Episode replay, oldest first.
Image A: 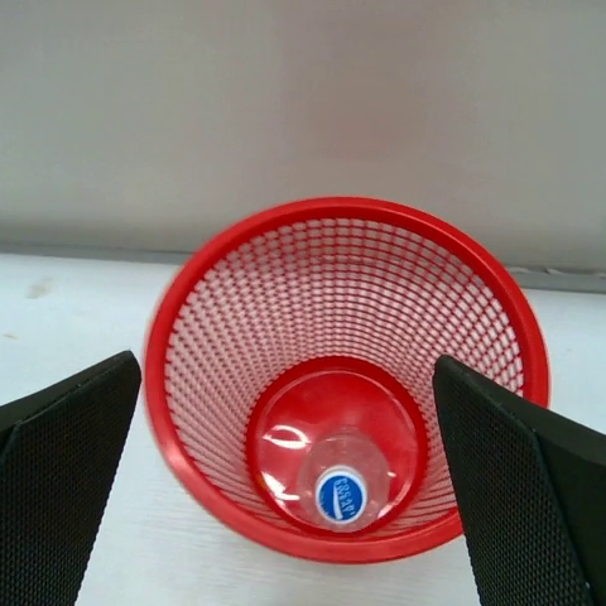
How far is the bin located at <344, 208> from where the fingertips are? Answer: 252mm.
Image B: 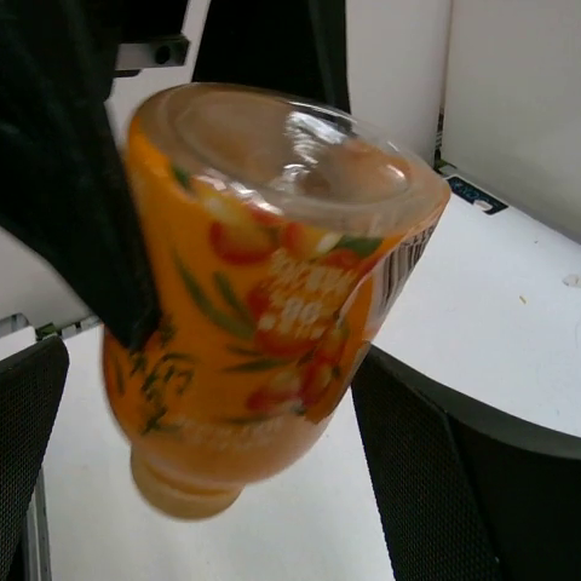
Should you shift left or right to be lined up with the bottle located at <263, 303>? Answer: Right.
